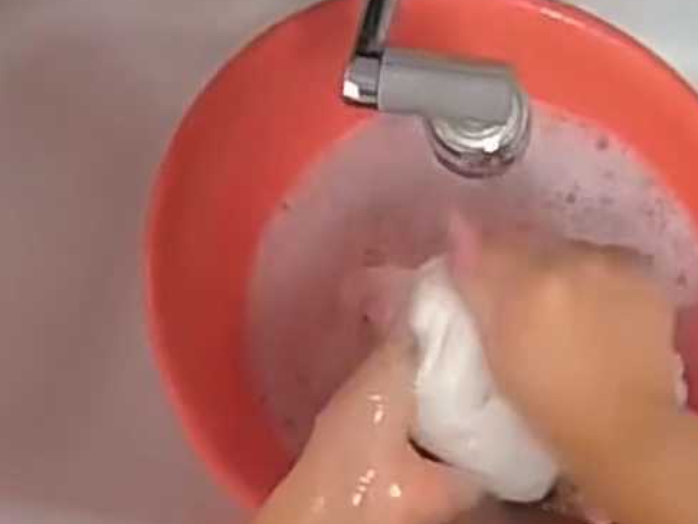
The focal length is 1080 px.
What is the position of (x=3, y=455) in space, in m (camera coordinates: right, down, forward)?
(-0.226, 0.129, 0.747)

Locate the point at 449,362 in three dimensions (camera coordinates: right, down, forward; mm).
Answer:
(44, 43, 461)

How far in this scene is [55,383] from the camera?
76.4 cm

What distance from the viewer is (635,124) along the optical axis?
2.179 feet

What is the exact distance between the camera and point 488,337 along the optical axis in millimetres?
457

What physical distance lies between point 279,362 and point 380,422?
24.5cm

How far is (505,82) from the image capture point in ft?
1.474

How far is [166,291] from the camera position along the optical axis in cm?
58.4

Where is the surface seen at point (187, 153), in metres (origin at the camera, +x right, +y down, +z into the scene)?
(-0.084, -0.058, 0.597)

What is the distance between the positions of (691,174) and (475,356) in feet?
0.884

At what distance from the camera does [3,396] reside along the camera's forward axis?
0.747 meters

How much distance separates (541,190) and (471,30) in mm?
113

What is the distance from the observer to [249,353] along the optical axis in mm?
690

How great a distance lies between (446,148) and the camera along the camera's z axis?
1.622 ft

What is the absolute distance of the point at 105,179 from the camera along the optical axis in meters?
0.778

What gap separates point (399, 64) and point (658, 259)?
0.971ft

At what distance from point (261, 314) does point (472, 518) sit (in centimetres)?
19.1
